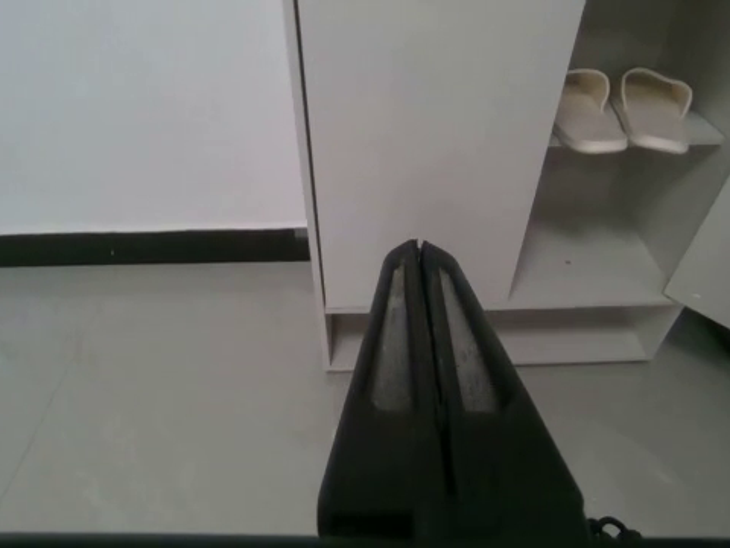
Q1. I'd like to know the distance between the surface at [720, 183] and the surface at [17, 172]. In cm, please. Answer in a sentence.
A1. The direct distance between the surface at [720, 183] and the surface at [17, 172] works out to 114.7 centimeters.

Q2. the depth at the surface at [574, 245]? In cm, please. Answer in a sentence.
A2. The picture puts the surface at [574, 245] at a depth of 86.1 centimeters.

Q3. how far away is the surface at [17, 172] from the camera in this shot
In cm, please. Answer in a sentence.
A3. Along the camera's viewing axis, the surface at [17, 172] is 92.1 centimeters out.

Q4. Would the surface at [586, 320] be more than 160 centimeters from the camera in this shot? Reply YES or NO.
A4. NO

